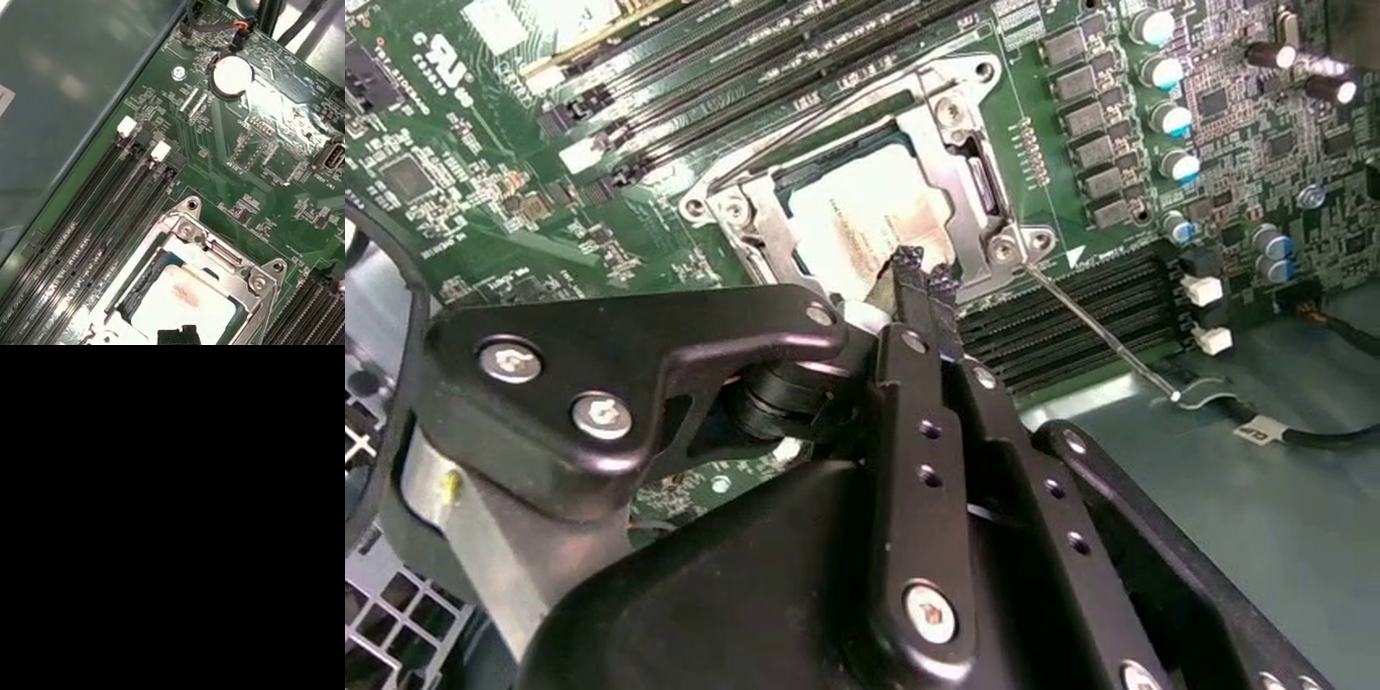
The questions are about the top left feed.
depth from camera for pixel column 102, row 165
(Unit: cm) Just the number. Answer: 20.7
How far from pixel column 109, row 139 is the cpu seen at column 178, row 304 (cm)? Just the number. Answer: 9.2
Quick one: depth of the cpu seen at column 178, row 304 (cm)? Just the number. Answer: 20.1
